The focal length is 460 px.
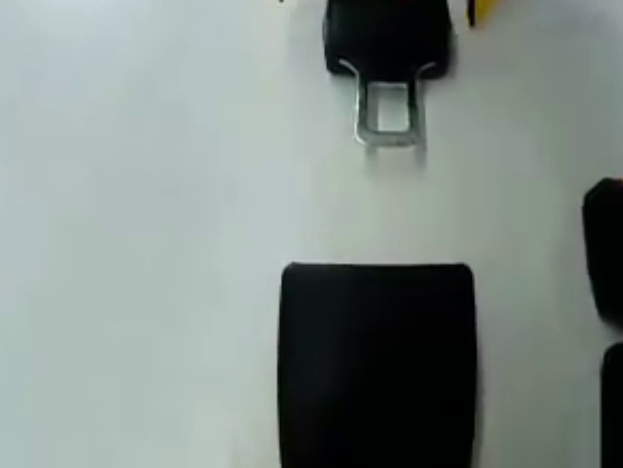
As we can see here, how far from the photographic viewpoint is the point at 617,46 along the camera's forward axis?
178 millimetres

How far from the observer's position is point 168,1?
0.727ft

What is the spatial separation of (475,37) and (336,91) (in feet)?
0.233

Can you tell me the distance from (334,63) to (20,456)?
0.635 ft

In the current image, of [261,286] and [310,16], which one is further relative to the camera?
[310,16]

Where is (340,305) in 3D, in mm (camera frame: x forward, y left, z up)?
(108, -7, -17)

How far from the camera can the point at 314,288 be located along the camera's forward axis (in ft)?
0.365

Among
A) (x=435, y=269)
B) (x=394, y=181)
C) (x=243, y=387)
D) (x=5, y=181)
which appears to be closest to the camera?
(x=435, y=269)

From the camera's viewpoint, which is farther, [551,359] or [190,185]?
[190,185]

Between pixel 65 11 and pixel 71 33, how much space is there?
3.4 centimetres

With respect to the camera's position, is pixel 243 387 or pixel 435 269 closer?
pixel 435 269

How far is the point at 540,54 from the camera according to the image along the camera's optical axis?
17.7cm

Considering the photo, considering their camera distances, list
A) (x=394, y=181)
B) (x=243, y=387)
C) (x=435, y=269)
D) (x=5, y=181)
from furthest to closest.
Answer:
(x=5, y=181), (x=394, y=181), (x=243, y=387), (x=435, y=269)

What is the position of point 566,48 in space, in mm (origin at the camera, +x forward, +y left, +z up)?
(178, -115, 93)

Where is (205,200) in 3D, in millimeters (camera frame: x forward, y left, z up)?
(162, 38, 13)

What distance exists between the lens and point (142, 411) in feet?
0.439

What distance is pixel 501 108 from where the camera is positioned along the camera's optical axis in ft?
0.543

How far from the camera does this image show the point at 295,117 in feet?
0.567

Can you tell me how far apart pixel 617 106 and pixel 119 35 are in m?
0.245

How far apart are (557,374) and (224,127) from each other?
0.491ft

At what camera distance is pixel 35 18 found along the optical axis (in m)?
0.247

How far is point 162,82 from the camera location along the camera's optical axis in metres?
0.192

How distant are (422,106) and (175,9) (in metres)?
0.145
